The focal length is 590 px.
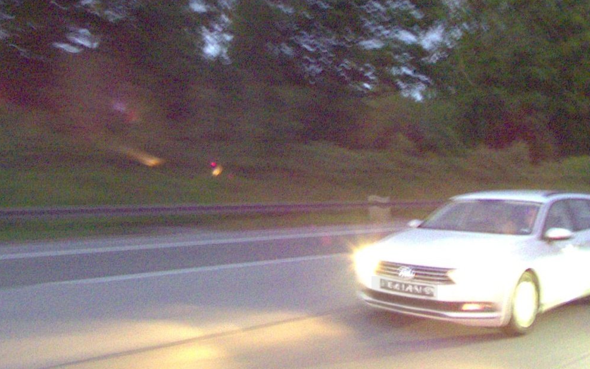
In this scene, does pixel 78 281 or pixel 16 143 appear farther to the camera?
pixel 16 143

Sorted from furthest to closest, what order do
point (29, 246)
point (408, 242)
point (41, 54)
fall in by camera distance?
point (41, 54)
point (29, 246)
point (408, 242)

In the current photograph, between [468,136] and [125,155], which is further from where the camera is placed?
[468,136]

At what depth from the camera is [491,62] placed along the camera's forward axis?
62345 mm

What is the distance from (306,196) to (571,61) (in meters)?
62.1

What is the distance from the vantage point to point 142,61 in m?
37.3

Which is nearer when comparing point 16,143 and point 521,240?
point 521,240

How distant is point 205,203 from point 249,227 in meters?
1.72

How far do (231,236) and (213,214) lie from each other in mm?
3736

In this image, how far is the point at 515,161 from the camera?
170 feet

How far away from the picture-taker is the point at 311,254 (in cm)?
1305

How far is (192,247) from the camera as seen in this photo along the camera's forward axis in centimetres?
1411

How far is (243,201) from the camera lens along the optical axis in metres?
24.5

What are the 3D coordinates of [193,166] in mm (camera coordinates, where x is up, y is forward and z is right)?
(740, 25666, -4462)

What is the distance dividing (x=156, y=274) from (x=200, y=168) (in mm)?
16476

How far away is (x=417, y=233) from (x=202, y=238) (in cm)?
998

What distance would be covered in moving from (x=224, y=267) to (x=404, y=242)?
4523mm

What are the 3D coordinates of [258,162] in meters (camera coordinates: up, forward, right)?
(0.99, 28.05, -1.78)

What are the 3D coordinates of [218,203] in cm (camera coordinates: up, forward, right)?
(-65, 2044, -269)

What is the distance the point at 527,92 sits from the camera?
62.4 meters

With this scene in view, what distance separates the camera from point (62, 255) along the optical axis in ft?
40.6

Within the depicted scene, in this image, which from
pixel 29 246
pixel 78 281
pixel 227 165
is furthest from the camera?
pixel 227 165

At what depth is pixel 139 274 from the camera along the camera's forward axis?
972cm
